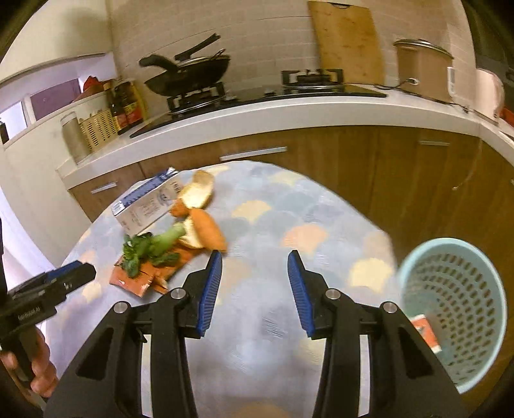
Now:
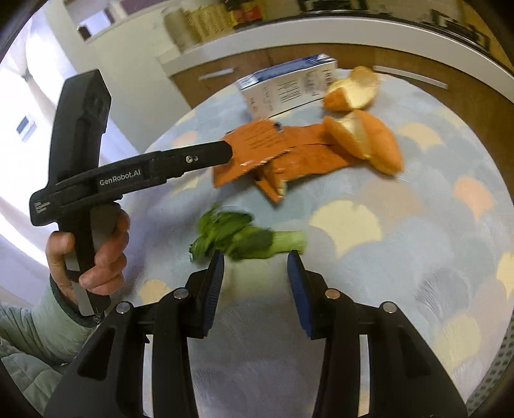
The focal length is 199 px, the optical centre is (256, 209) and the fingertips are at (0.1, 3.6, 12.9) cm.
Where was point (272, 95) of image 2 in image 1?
[137, 214]
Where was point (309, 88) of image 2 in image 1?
[164, 200]
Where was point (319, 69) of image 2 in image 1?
[167, 184]
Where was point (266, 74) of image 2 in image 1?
[130, 198]
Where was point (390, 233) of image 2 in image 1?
[226, 297]
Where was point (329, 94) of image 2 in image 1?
[173, 206]
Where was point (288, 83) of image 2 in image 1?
[147, 202]
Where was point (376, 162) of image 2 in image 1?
[209, 248]
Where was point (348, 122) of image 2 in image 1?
[186, 223]
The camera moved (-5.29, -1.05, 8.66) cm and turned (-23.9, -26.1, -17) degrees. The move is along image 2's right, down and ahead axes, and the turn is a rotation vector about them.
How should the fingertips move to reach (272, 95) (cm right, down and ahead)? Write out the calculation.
Match in image 1: (137, 214)
Lens distortion: too large to triangulate
Depth ≈ 21.6 cm
Right of the camera ≈ 2.0 cm
Down from the camera ≈ -14.1 cm
From the fingertips = (right, down, depth) - fingertips = (2.0, -14.1, 21.6) - (0.1, 3.6, 12.9) = (1.9, -17.7, 8.7) cm
Is that point where the fingertips would close? no
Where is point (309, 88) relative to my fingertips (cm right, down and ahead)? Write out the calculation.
Match in image 1: (164, 200)
Lens distortion: too large to triangulate
Depth ≈ 21.9 cm
Right of the camera ≈ 6.9 cm
Down from the camera ≈ -15.9 cm
From the fingertips = (right, down, depth) - fingertips = (6.9, -15.9, 21.9) - (0.1, 3.6, 12.9) = (6.8, -19.5, 9.0) cm
Is that point where the fingertips would close? no
